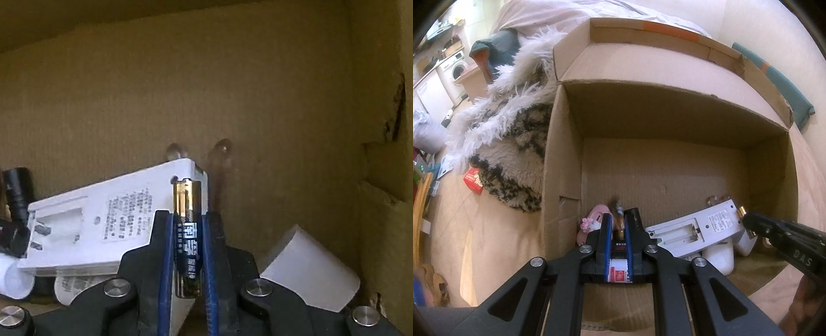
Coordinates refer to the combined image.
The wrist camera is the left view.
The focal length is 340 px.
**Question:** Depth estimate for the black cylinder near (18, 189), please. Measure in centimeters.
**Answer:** ~19.4 cm.

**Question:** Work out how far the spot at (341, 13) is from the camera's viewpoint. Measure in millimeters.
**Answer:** ~153 mm.

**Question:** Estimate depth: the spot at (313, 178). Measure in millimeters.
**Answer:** ~162 mm.

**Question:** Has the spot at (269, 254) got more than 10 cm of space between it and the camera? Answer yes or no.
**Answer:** Yes.

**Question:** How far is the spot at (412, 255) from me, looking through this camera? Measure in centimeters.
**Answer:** ~8.4 cm.

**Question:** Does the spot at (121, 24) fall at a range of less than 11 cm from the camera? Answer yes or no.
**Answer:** No.

